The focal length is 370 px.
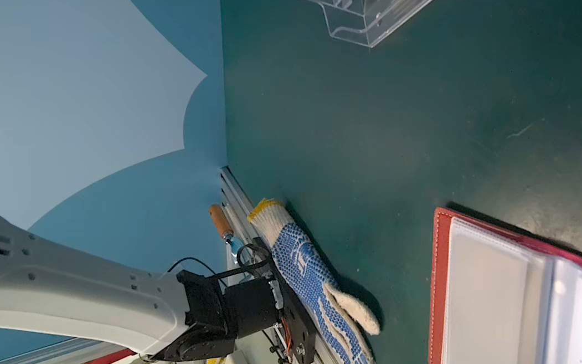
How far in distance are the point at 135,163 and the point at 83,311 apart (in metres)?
0.370

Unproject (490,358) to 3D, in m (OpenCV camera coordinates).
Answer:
(0.102, 0.085, 0.170)

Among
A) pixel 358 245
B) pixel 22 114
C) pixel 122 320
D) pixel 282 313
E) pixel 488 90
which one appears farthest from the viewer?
pixel 22 114

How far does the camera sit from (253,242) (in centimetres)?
58.4

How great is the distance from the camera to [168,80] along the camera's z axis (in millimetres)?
654

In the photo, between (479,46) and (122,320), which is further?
(122,320)

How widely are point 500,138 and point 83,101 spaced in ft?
2.032

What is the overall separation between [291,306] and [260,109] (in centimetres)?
23.1

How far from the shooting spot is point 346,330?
1.087ft

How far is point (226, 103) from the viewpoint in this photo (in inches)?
25.56

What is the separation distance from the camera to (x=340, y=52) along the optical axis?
0.296m

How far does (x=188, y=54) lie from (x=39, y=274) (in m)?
0.397

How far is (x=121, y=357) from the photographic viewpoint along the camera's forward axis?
90.9 centimetres

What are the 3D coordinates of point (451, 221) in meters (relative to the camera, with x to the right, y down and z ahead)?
(0.091, 0.021, 0.196)

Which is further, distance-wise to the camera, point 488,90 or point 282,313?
point 282,313

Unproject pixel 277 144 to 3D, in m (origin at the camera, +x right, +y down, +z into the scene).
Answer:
(-0.010, -0.040, 0.454)

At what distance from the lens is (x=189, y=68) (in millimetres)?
653

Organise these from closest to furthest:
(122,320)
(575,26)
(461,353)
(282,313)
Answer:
(575,26) → (461,353) → (122,320) → (282,313)

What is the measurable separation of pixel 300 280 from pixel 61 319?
0.642 feet

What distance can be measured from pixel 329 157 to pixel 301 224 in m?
0.107

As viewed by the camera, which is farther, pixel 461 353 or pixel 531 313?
pixel 461 353

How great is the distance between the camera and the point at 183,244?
784 mm

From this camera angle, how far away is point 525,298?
146mm
